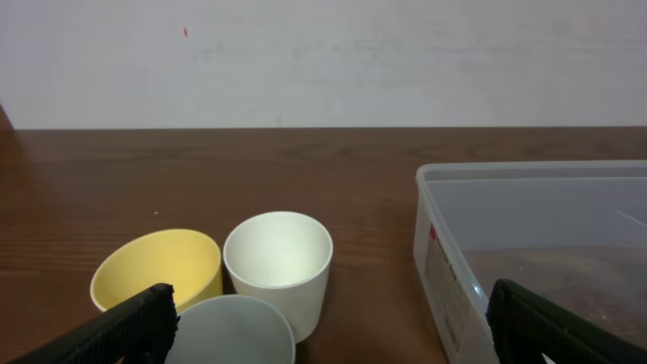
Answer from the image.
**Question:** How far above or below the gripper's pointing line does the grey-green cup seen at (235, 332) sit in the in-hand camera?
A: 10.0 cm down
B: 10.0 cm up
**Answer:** A

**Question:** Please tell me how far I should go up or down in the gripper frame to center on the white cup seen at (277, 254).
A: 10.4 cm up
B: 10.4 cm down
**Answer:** B

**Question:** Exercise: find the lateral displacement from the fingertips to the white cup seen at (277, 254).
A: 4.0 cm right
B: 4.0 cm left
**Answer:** B

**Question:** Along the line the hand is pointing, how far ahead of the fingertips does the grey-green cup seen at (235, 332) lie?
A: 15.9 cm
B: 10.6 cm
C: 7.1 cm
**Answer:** C

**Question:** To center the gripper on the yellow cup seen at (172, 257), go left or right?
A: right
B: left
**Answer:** B

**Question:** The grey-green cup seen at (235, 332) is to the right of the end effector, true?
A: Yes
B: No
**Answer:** B

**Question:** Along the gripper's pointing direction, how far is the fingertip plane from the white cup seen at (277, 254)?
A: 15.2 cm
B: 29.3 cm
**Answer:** A

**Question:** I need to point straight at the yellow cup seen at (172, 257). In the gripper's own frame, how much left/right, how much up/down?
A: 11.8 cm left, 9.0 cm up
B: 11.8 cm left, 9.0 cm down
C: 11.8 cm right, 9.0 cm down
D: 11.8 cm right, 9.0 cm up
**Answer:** B

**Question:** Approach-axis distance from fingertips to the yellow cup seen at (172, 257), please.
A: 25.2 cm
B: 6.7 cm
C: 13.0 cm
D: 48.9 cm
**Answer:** C

